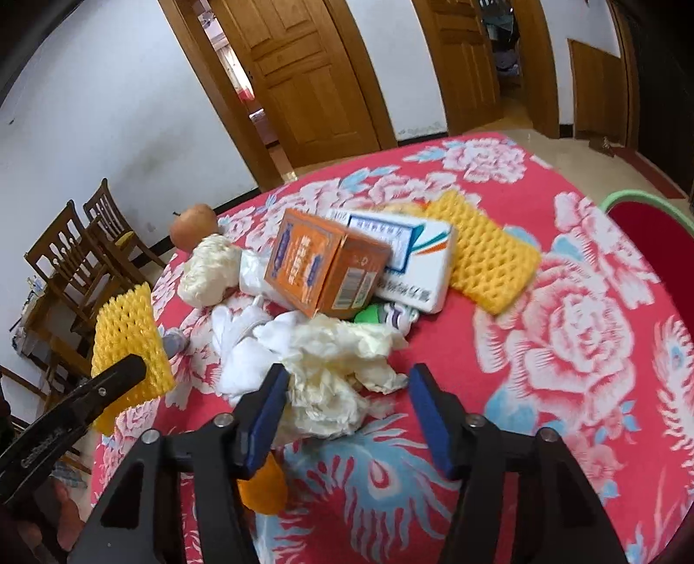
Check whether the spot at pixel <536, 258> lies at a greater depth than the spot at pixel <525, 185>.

no

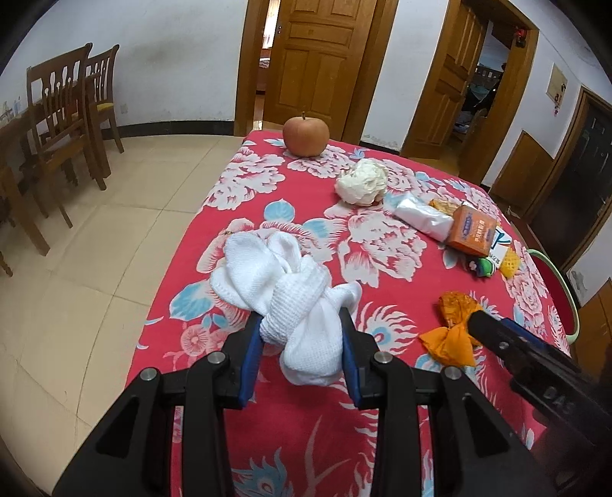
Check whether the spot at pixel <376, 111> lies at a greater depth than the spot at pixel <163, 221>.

yes

